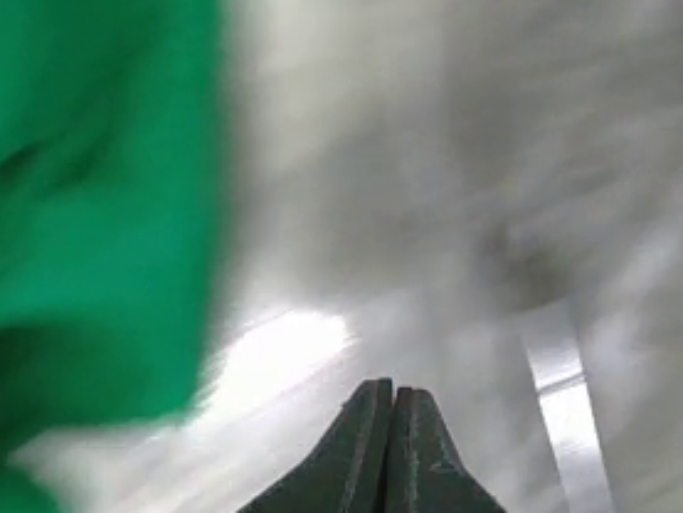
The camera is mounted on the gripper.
(1) Which one is closer up, the spot at pixel (60, 33) or the spot at pixel (578, 324)?
a: the spot at pixel (60, 33) b: the spot at pixel (578, 324)
Solution: a
(2) Of the spot at pixel (20, 104) and the spot at pixel (265, 109), which lies nearer to the camera?
a: the spot at pixel (265, 109) b: the spot at pixel (20, 104)
Solution: b
(3) Roughly how far is the spot at pixel (674, 319) from the spot at pixel (578, 324) in the actual scene?
a: 19 mm b: 37 mm
Solution: a
(4) How long would a straight line from the spot at pixel (129, 393) to the spot at pixel (265, 109) be?
a: 40 mm b: 58 mm
Solution: b
(5) is the spot at pixel (674, 319) closer than 120 mm to the camera
a: No b: Yes
Solution: a
